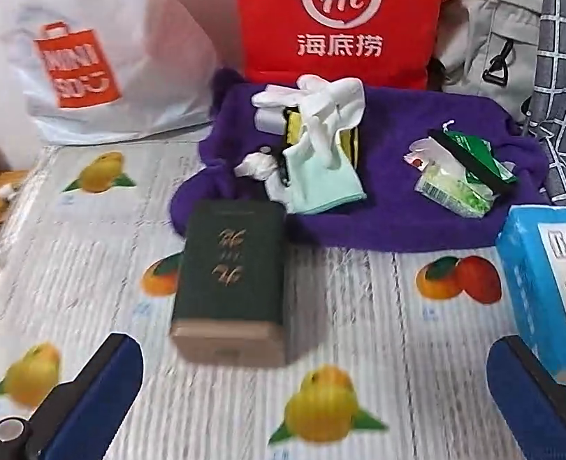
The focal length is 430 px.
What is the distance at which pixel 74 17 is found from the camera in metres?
0.336

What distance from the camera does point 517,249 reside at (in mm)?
334

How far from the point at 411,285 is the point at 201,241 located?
0.608 feet

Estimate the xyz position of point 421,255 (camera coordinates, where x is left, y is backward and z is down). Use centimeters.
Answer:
(-12.9, -38.6, 2.4)

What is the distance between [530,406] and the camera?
0.081 metres

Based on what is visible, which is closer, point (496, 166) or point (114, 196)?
point (496, 166)

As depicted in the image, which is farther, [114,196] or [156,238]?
[114,196]

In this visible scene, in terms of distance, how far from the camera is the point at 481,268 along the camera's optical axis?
1.224 ft

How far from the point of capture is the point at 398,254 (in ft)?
1.273

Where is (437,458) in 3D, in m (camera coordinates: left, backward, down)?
(-0.111, -0.271, 0.171)

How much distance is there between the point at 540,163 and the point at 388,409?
0.305 meters

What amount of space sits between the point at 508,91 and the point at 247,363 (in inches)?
17.45

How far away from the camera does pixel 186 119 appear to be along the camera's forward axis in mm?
484

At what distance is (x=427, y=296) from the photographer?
14.19 inches

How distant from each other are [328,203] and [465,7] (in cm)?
30.3

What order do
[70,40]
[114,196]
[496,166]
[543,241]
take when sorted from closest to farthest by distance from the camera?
[543,241] → [70,40] → [496,166] → [114,196]

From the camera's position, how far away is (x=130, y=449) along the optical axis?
28.3 centimetres

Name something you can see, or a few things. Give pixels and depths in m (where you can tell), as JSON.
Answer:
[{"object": "white plastic bag", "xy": [92, 40], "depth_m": 0.357}, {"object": "dark green box", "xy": [232, 282], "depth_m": 0.303}, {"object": "black strap", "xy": [479, 163], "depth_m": 0.409}, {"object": "beige bag", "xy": [490, 40], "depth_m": 0.453}, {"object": "mint cuff", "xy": [323, 187], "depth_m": 0.392}, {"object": "purple towel", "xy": [379, 215]}]
